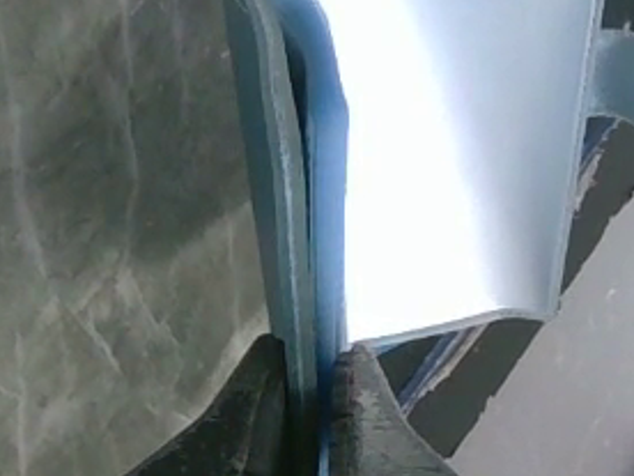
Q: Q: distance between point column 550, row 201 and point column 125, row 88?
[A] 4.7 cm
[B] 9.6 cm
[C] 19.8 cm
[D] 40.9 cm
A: [B]
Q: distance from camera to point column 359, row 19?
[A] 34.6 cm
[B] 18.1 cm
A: [B]
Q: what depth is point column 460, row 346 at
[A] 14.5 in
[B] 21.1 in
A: [A]
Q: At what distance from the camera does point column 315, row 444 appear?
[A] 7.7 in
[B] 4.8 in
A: [B]
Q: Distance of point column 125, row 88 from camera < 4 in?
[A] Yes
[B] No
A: [B]
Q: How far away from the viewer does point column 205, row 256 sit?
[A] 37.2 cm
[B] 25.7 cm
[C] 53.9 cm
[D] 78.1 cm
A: [B]
